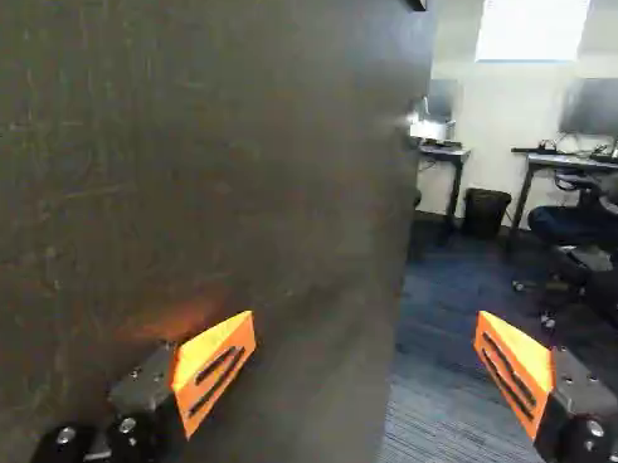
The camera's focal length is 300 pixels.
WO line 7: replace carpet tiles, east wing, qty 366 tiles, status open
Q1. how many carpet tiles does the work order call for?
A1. It calls for 366 tiles.

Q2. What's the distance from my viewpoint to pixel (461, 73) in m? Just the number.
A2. 2.49

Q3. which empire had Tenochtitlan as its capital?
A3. The Aztec Empire

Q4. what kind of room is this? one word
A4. Office

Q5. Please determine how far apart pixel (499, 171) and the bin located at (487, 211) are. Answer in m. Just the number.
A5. 0.40

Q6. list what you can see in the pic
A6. A big dark door, desks with monitors, an office chair, a black trash bin, dark carpet and the gripper's two orange fingers.

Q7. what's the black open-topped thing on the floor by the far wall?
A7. It's a waste bin.

